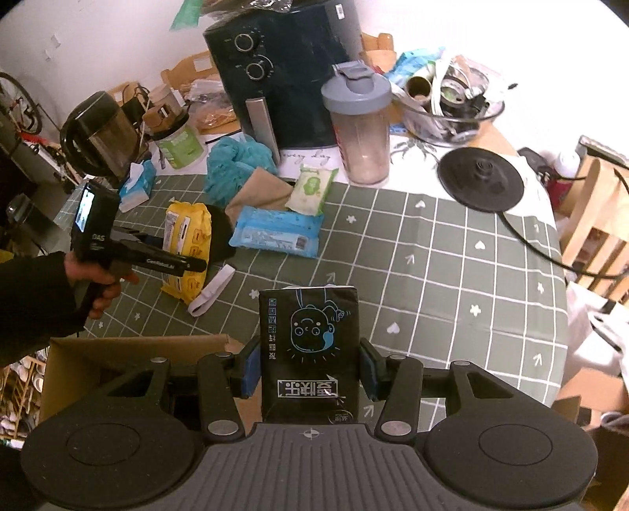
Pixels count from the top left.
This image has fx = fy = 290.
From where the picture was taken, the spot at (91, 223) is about 247 mm away.
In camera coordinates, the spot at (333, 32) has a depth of 321 mm.
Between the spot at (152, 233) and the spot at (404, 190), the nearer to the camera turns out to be the spot at (404, 190).
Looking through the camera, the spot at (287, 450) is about 55 mm away.
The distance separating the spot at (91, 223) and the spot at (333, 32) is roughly 405 mm.
